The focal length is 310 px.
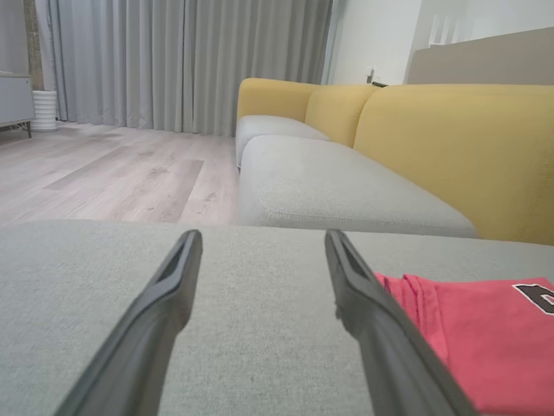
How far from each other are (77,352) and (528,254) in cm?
63.3

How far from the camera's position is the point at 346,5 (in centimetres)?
292.0

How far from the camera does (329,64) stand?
10.783ft

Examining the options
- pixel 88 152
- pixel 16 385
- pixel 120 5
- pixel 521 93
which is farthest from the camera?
pixel 120 5

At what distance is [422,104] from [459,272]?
0.924 metres

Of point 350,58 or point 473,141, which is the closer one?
point 473,141

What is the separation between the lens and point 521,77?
1094 millimetres

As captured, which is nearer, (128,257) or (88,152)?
(128,257)

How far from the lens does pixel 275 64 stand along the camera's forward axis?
11.321ft

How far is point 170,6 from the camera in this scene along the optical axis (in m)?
3.132

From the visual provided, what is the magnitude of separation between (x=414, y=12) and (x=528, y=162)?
146.1 centimetres

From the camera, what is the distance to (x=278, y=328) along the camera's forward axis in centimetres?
26.6

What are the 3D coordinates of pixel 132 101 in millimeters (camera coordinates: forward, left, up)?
(3394, 1624, 1200)

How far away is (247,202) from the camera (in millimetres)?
798

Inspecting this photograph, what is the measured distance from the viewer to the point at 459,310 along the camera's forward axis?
262 mm

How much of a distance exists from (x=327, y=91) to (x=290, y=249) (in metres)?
2.128

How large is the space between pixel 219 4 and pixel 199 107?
106.0 centimetres

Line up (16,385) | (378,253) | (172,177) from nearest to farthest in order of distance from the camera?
(16,385)
(378,253)
(172,177)

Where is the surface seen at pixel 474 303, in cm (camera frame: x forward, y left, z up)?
(26.7, -16.9, -8.2)

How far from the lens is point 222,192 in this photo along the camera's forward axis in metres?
1.753

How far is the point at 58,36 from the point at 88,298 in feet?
13.125

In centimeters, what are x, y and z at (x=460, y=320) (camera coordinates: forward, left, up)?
(25.5, -15.0, -9.2)

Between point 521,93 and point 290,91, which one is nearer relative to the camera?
point 521,93
